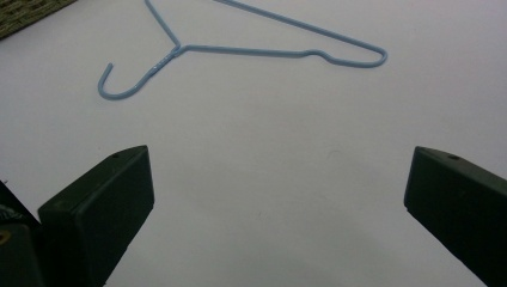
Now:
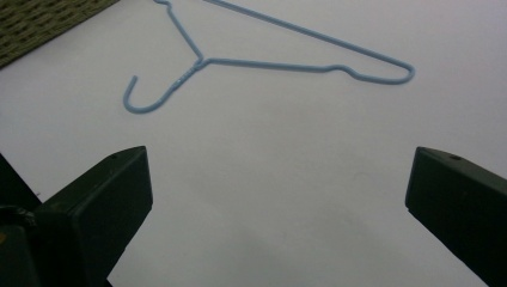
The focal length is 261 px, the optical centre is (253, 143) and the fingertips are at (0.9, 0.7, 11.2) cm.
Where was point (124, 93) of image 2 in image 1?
[99, 80]
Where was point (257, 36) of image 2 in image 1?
[235, 24]
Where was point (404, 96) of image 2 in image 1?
[379, 79]
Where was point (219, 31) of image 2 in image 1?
[197, 19]
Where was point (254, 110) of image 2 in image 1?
[231, 95]
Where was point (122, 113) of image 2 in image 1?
[97, 99]
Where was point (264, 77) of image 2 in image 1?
[242, 62]
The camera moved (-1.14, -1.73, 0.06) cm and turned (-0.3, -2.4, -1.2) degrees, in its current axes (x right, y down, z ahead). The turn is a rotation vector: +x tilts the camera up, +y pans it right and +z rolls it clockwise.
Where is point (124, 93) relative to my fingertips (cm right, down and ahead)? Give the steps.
In image 1: (99, 80)
Lens distortion: small
With the camera's turn undone = (99, 80) rotated by (0.3, 2.4, 1.2) degrees = (115, 77)
Parallax in y = 77 − 93 = -16 px
Pixels from centre = 77 − 143 = -66 px
Depth = (focal length × move down − pixels from centre × move ahead) ÷ parallax = (261 × (-1.73) − (-66) × 0.06) ÷ (-16) = (-451.53 − (-3.96)) ÷ (-16) = -447.57 ÷ (-16) = 28.0 cm
Right of the camera = (x − centre x) × depth ÷ focal length = (124 − 253) × 28.0 ÷ 261 = -13.8 cm
Down from the camera = (y − centre y) × depth ÷ focal length = (93 − 143) × 28.0 ÷ 261 = -5.4 cm
Offset = (right, down, depth) − fingertips = (-13.8, -5.4, 28.0) − (0.9, 0.7, 11.2) = (-14.7, -6.1, 16.8) cm
Between the fingers? no
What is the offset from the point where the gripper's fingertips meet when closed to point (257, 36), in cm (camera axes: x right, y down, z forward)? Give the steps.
In image 1: (235, 24)
Lens distortion: small
With the camera's turn undone = (235, 24) rotated by (0.3, 2.4, 1.2) degrees = (248, 22)
Parallax in y = 22 − 36 = -14 px
Pixels from centre = 22 − 143 = -121 px
Depth = (focal length × move down − pixels from centre × move ahead) ÷ parallax = (261 × (-1.73) − (-121) × 0.06) ÷ (-14) = (-451.53 − (-7.26)) ÷ (-14) = -444.27 ÷ (-14) = 31.7 cm
Right of the camera = (x − centre x) × depth ÷ focal length = (257 − 253) × 31.7 ÷ 261 = 0.5 cm
Down from the camera = (y − centre y) × depth ÷ focal length = (36 − 143) × 31.7 ÷ 261 = -13.0 cm
Offset = (right, down, depth) − fingertips = (0.5, -13.0, 31.7) − (0.9, 0.7, 11.2) = (-0.4, -13.7, 20.5) cm
Between the fingers? no
